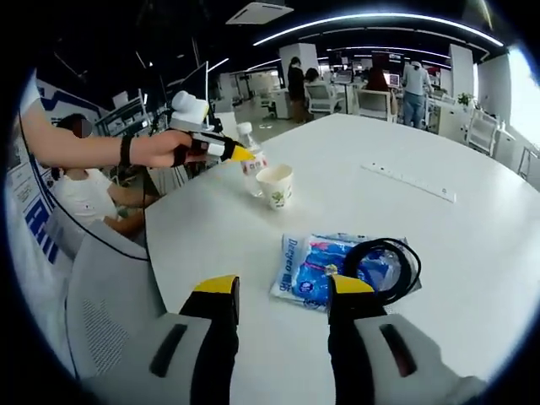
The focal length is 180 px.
(1) From this view, does the cup at pixel (x=272, y=185) appear narrower than 11 cm?
Solution: yes
(2) Compared to the power strip at pixel (x=386, y=172), does the bottle at pixel (x=254, y=166) lie to the left or the right in this wrist-camera image?
Solution: left
(3) Relative to the power strip at pixel (x=386, y=172), tell me if the cup at pixel (x=272, y=185) is right or left in the image.
Solution: left
